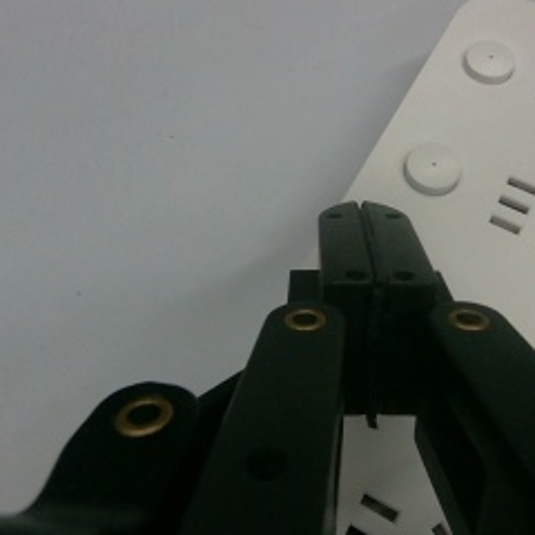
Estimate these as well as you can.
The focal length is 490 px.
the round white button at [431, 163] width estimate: 0.6 inches.
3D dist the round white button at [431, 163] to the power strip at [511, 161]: 0.9 inches.
